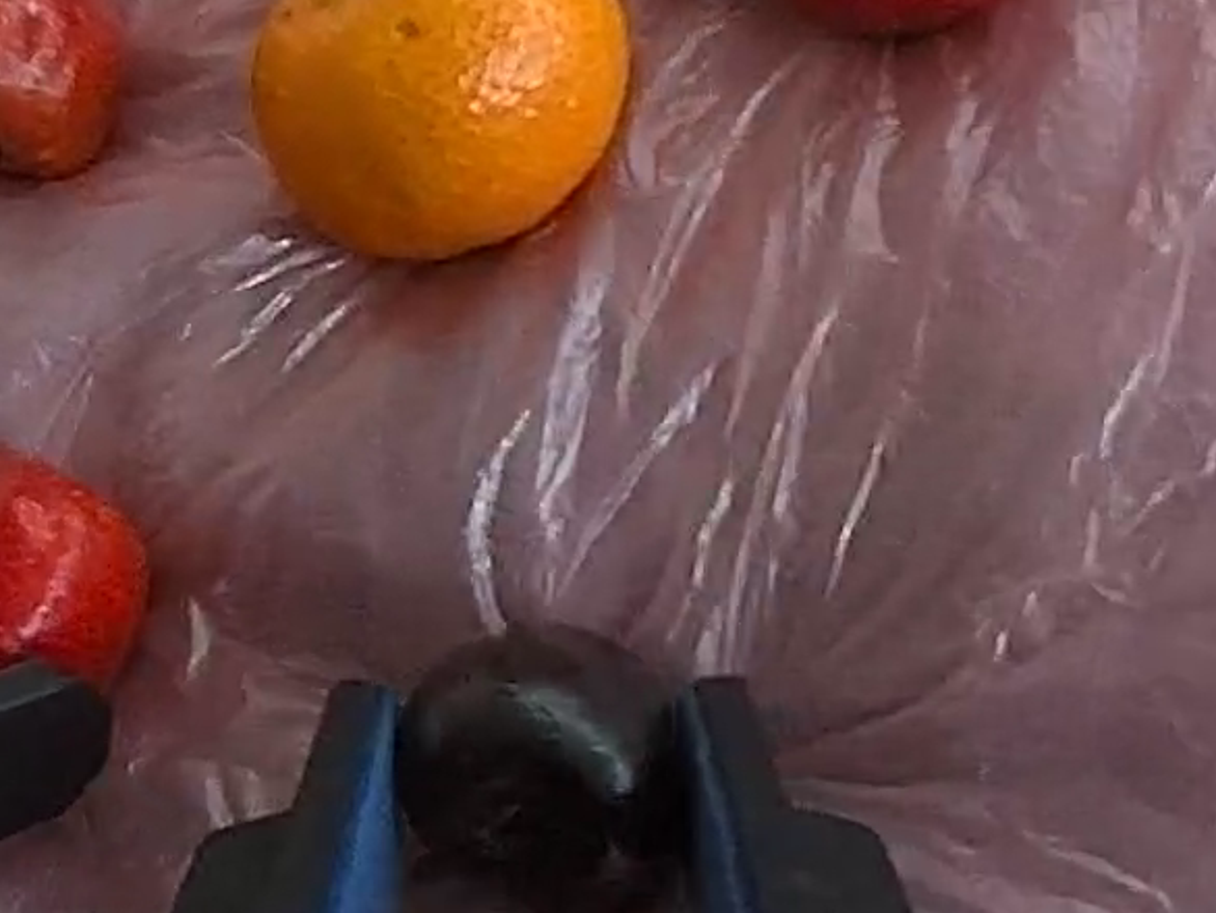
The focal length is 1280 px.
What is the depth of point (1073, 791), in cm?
9.8
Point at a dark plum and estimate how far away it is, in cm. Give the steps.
Pixel: (544, 762)
Opposite edges: (541, 631), (541, 903)
Size in the image = 903 − 631 = 272 px
Real size ≈ 2.4 cm
Depth = focal length × real size ÷ size in the image = 1280 × 2.4 ÷ 272 = 11.3 cm
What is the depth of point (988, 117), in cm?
13.4
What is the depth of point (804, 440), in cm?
12.1
